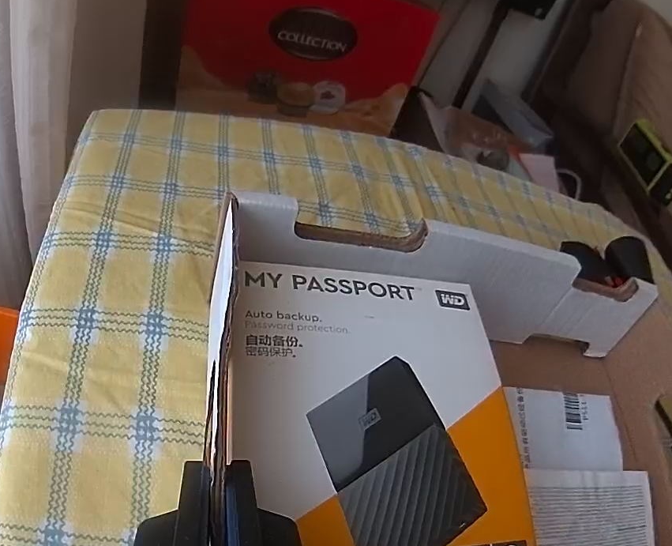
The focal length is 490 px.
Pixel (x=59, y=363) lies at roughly 166 mm from the camera.
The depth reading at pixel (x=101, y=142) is 265 mm.
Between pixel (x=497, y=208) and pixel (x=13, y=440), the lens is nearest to pixel (x=13, y=440).
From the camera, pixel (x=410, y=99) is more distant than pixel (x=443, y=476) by 671 mm.
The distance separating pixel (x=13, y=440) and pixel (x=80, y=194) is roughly 138 mm.
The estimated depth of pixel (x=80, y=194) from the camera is 230 mm.
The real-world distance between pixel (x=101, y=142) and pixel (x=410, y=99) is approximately 650 mm.
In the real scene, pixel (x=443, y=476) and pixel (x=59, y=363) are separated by 148 mm, point to point.
